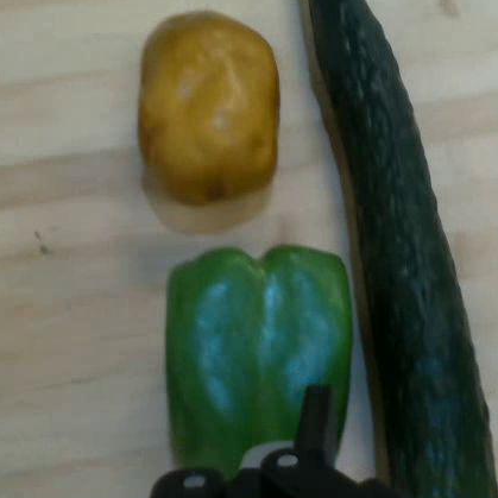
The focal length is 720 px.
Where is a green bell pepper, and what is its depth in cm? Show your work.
Pixel: (259, 329)
Endpoints: (167, 365), (350, 358)
Size in pixels = sqrt((350 - 167)^2 + (365 - 358)^2) = 183 px
True size: about 5.9 cm
Distance = focal length * true size / size in pixels = 720 * 5.9 / 183 = 23.2 cm
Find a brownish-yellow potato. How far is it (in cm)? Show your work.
Pixel: (209, 82)
Endpoints: (139, 108), (278, 108)
Size in pixels = 278 - 139 = 139 px
True size: about 5.6 cm
Distance = focal length * true size / size in pixels = 720 * 5.6 / 139 = 29.0 cm
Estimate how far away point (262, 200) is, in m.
0.330
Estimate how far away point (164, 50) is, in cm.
29.7
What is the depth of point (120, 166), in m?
0.336
